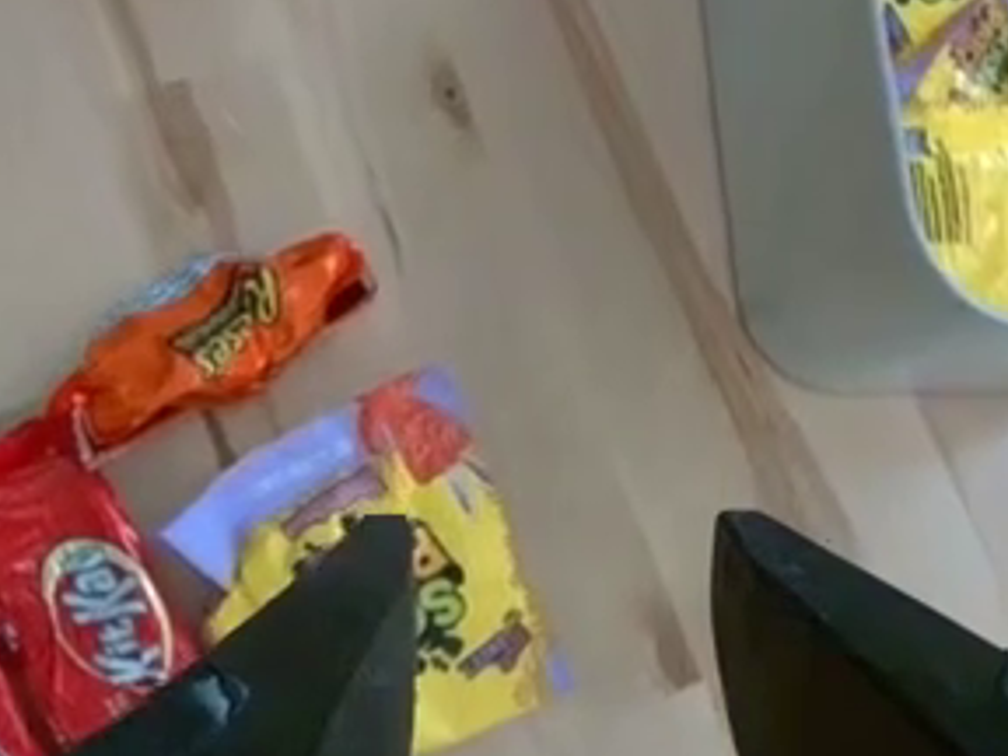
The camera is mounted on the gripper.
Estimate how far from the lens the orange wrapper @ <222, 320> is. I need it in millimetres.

241 mm

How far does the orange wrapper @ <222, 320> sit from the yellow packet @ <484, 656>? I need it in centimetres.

9.1 cm

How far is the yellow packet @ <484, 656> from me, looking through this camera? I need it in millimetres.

246 mm

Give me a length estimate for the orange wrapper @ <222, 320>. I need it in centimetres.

6.9 cm

